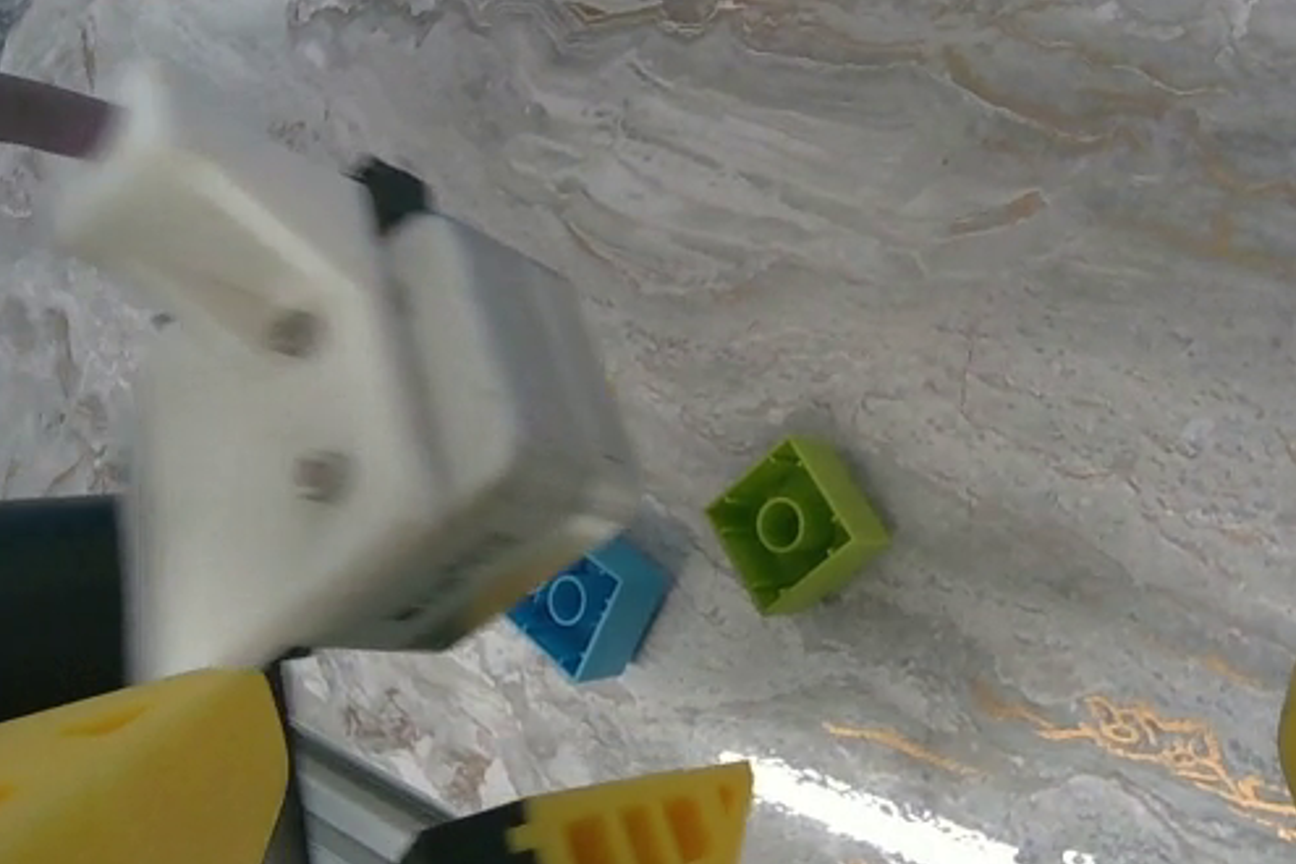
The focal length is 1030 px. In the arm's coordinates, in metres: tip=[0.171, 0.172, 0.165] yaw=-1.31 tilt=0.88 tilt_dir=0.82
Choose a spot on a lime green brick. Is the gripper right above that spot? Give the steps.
Lime green brick: pixel (799, 527)
Where the gripper would land: (1166, 638)
Error right in the image ≈ -0.082 m
Error up in the image ≈ 0.028 m
Image right, in the arm's axes = (cos(yaw), sin(yaw)) = (cos(-1.31), sin(-1.31)) = (0.258, -0.966)
Image up, in the arm's axes = (-sin(yaw), cos(yaw)) = (0.966, 0.258)
Move = error right × image right + error up × image up = -0.082 × (0.258, -0.966) + 0.028 × (0.966, 0.258) = (0.006, 0.086) m
Target = tip + move = (0.171, 0.172) + (0.006, 0.086) = (0.177, 0.258) m
Distance to move = √(0.006² + 0.086²) = 0.086 m
Lined up (within 0.02 m)? 0.086 ≥ 0.02, so no
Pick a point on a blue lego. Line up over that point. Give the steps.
Blue lego: pixel (590, 619)
Where the gripper would land: (1166, 638)
Error right in the image ≈ -0.141 m
Error up in the image ≈ 0.006 m
Image right, in the arm's axes = (cos(yaw), sin(yaw)) = (cos(-1.31), sin(-1.31)) = (0.258, -0.966)
Image up, in the arm's axes = (-sin(yaw), cos(yaw)) = (0.966, 0.258)
Move = error right × image right + error up × image up = -0.141 × (0.258, -0.966) + 0.006 × (0.966, 0.258) = (-0.031, 0.138) m
Target = tip + move = (0.171, 0.172) + (-0.031, 0.138) = (0.140, 0.310) m
Distance to move = √((-0.031)² + 0.138²) = 0.141 m
Lined up already (within 0.02 m)? 0.141 ≥ 0.02, so no
